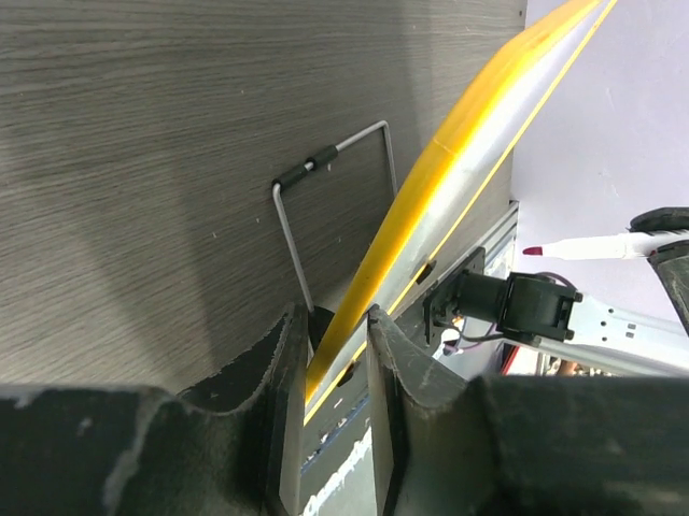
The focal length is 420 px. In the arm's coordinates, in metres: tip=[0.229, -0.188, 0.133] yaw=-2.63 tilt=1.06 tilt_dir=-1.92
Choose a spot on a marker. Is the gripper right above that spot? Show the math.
Marker: pixel (622, 246)
Going straight down, the gripper lands at: (148, 259)
Offset right in the image ≈ 0.078 m
Offset up in the image ≈ 0.020 m
Image right, in the arm's axes = (cos(yaw), sin(yaw)) = (cos(-2.63), sin(-2.63)) = (-0.872, -0.490)
Image up, in the arm's axes = (-sin(yaw), cos(yaw)) = (0.490, -0.872)
Move = offset right × image right + offset up × image up = 0.078 × (-0.872, -0.490) + 0.020 × (0.490, -0.872) = (-0.058, -0.056) m
Goal = tip + move = (0.229, -0.188) + (-0.058, -0.056) = (0.171, -0.244) m
Length of the move = √((-0.058)² + (-0.056)²) = 0.081 m
Lined up (within 0.02 m)? 0.081 ≥ 0.02, so no
